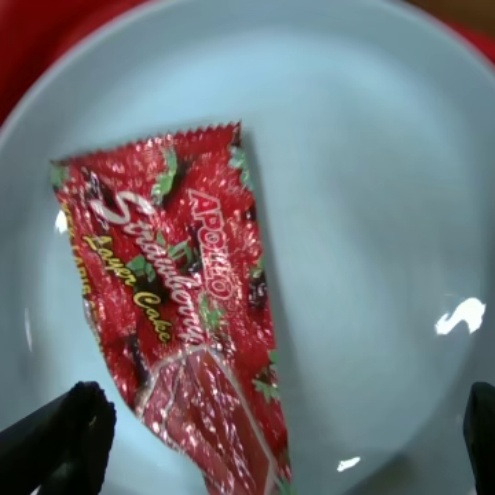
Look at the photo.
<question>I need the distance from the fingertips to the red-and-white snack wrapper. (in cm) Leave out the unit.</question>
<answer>5.4</answer>
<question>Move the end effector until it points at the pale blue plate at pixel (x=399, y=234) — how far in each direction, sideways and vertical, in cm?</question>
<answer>3.9 to the right and 0.8 up</answer>
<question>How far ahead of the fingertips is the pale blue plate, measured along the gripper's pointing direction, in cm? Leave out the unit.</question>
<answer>7.2</answer>
